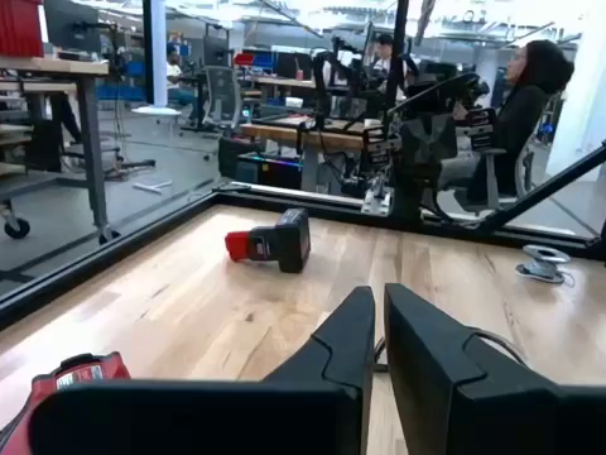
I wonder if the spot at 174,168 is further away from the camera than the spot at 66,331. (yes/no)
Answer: Yes
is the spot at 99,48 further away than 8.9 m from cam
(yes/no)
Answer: No
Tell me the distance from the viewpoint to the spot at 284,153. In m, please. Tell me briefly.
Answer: Approximately 2.77 m.
